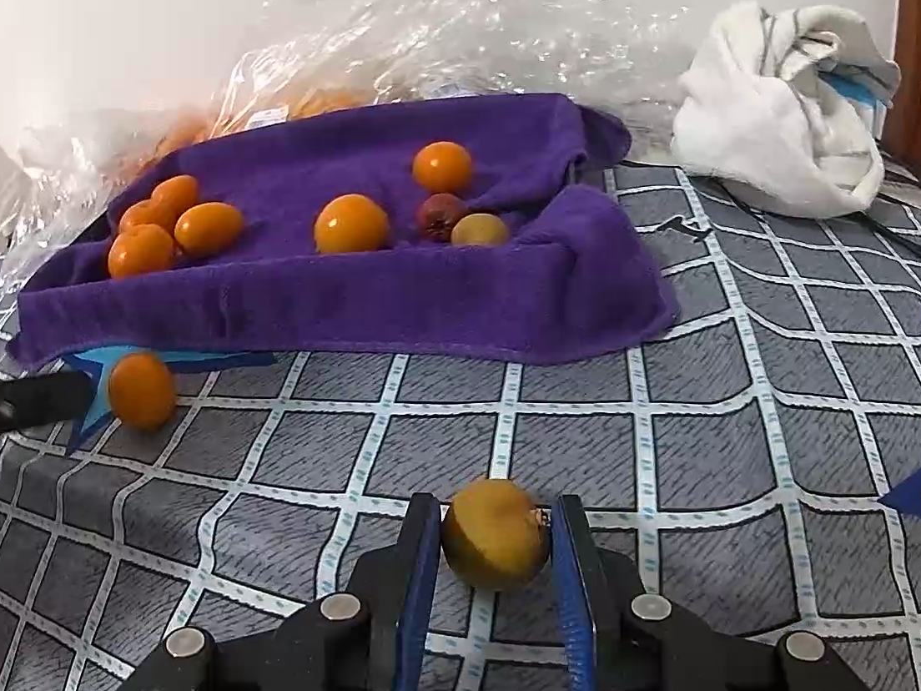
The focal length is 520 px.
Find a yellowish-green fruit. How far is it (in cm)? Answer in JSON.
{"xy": [495, 540], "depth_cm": 11.2}
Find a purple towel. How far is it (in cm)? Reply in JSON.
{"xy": [575, 288], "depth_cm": 17.2}
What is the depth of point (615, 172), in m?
0.283
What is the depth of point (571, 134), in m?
0.251
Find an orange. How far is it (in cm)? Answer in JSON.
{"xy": [352, 224], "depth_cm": 21.8}
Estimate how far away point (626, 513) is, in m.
0.135
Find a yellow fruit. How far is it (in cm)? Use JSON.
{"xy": [482, 227], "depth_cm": 20.4}
